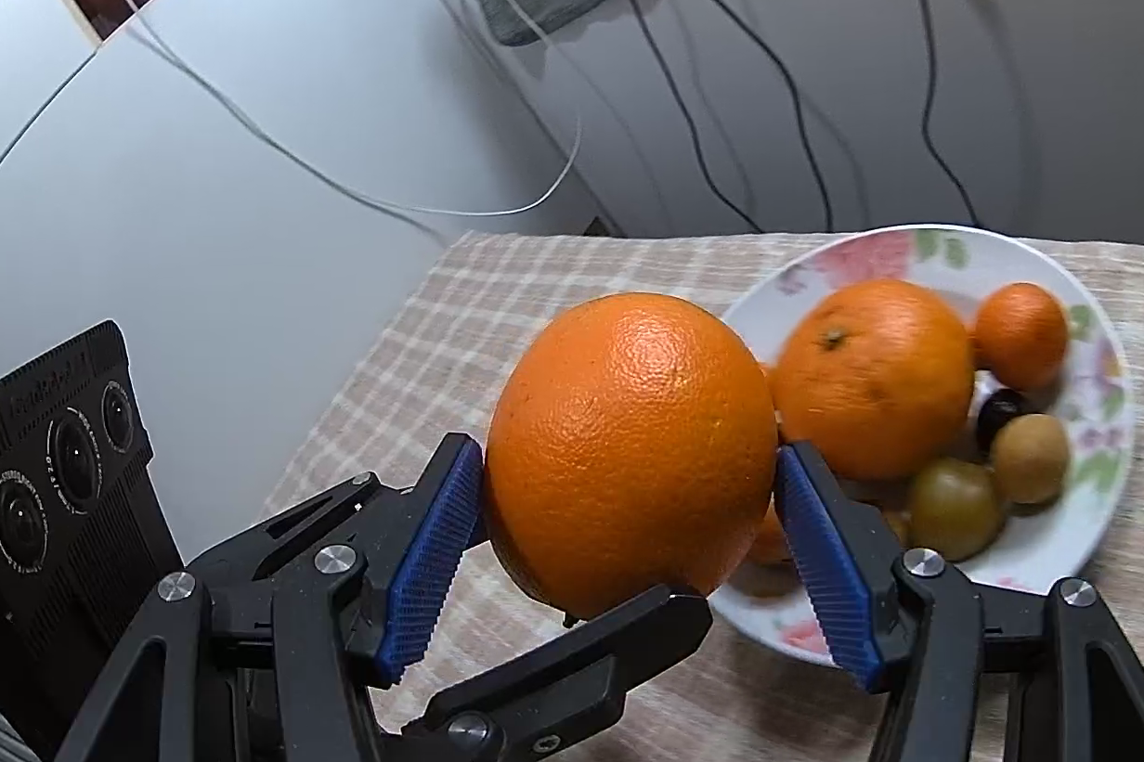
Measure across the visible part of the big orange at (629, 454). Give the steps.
True size ≈ 5.7 cm
Edges: (486, 461), (775, 447)
Apparent size = √((775 - 486)² + (461 - 447)²) = 289 px
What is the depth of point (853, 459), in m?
0.163
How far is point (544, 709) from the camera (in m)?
0.075
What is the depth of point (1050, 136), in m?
0.322
